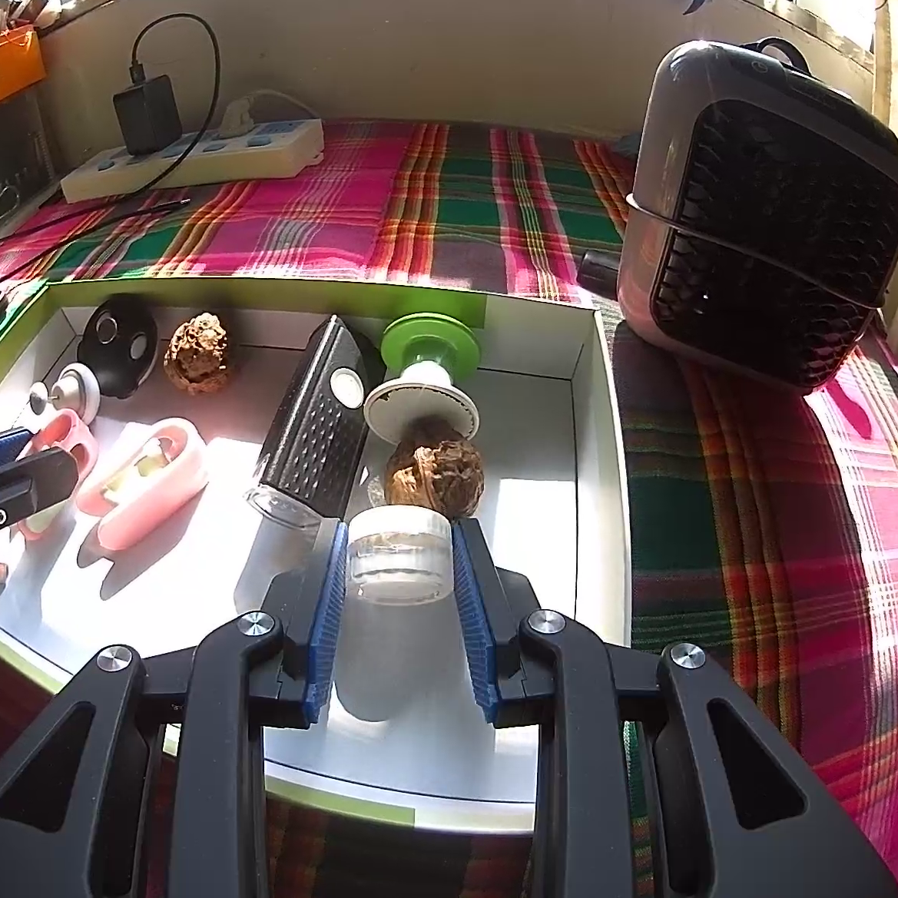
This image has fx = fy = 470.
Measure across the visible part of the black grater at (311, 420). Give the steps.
Actual size ≈ 2.8 cm
Endpoints: (278, 409), (365, 439)
Apparent size = √((365 − 278)² + (439 − 409)²) = 92 px
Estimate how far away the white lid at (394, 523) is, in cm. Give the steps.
Actual size ≈ 2.5 cm
Endpoints: (349, 524), (449, 523)
Apparent size = √((449 − 349)² + (524 − 523)²) = 100 px
Depth = focal length × actual size / apparent size = 470 × 2.5 / 100 = 11.8 cm
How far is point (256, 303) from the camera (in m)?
0.170
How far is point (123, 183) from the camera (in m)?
0.326
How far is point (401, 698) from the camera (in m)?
0.106
